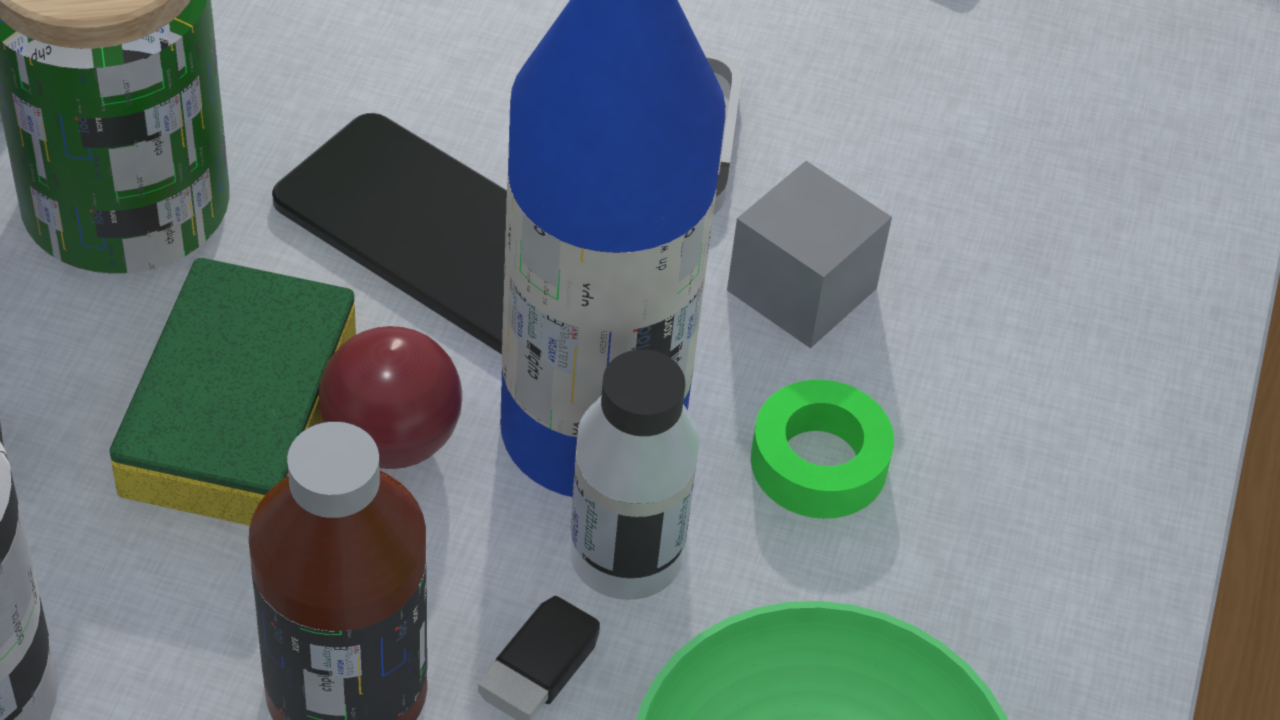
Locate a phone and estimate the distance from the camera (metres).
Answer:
[407,219], 1.058 metres

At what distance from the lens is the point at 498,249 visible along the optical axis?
105.1cm

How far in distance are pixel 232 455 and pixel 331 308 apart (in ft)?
0.271

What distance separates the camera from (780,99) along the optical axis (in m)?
1.130

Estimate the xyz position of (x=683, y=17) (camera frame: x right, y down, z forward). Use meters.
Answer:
(0.015, -0.116, 0.829)

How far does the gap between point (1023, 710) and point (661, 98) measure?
0.926 ft

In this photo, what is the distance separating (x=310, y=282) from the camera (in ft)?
3.292

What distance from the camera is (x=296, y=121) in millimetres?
1102

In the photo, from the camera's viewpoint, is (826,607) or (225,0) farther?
(225,0)

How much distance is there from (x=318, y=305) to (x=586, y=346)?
144 mm

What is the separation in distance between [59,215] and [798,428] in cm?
31.7

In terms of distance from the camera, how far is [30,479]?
38.19 inches

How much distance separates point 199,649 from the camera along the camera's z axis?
926mm

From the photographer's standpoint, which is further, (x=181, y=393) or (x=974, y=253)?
(x=974, y=253)

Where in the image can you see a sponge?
(229,389)

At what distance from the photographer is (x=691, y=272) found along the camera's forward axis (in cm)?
89.6

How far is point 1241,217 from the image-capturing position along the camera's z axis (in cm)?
110.2

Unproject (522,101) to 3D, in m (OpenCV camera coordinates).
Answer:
(-0.041, -0.089, 0.847)

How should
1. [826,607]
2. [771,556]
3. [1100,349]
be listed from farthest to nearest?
[1100,349], [771,556], [826,607]
